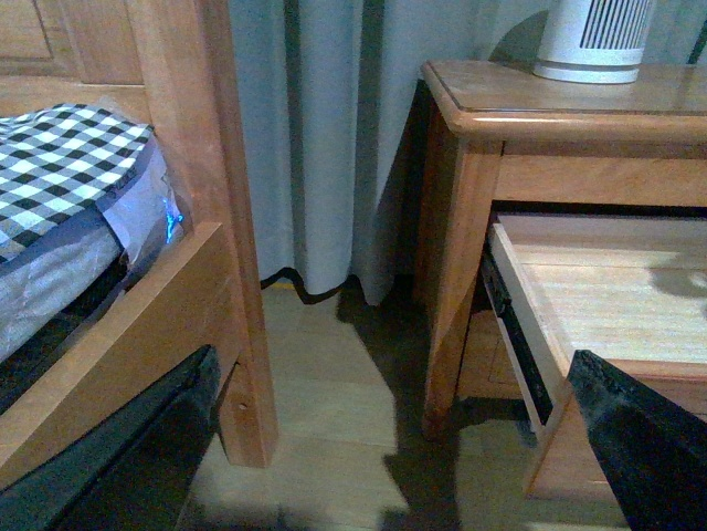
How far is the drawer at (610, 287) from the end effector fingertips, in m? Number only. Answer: 0.353
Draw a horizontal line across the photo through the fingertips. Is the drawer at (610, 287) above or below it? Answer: above
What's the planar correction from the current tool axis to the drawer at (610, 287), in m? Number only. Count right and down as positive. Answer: 0.216, 0.133
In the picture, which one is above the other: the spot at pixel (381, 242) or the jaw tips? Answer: the spot at pixel (381, 242)
